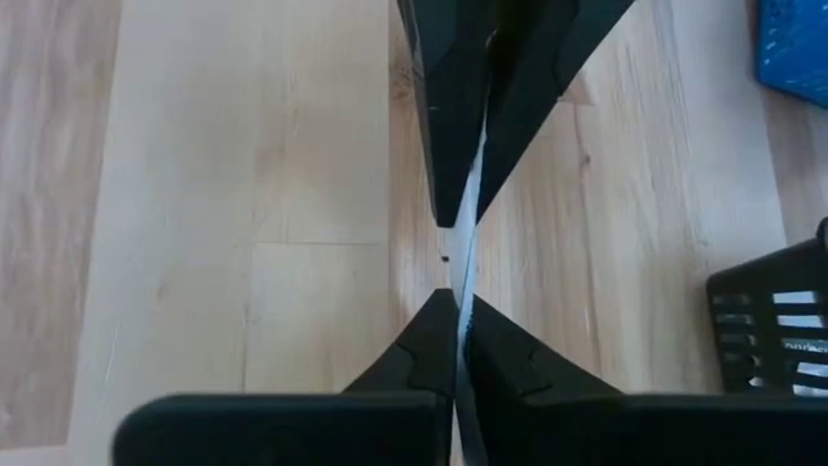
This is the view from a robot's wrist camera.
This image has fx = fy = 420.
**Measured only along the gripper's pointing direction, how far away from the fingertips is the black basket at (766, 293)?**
Around 0.019 m.

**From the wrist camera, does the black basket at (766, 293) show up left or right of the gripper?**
Right.

